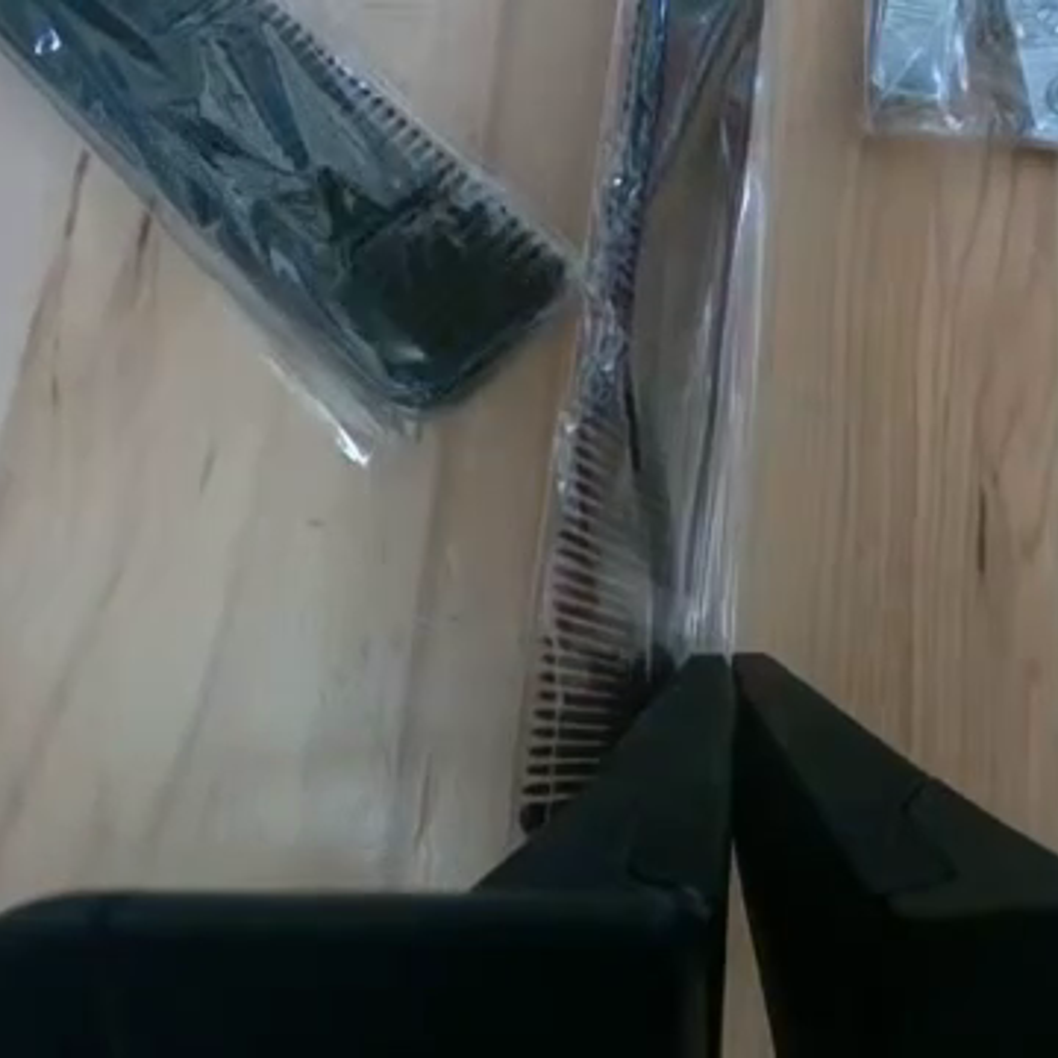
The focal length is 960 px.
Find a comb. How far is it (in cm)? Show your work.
Position in the image: (348, 224)
Endpoints: (180, 232), (352, 67)
Apparent size = sqrt((352 - 180)^2 + (232 - 67)^2) = 238 px
Real size: about 2.9 cm
Depth = focal length * real size / apparent size = 960 * 2.9 / 238 = 11.7 cm
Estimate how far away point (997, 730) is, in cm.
10.2
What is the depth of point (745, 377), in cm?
10.9
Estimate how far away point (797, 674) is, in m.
0.10
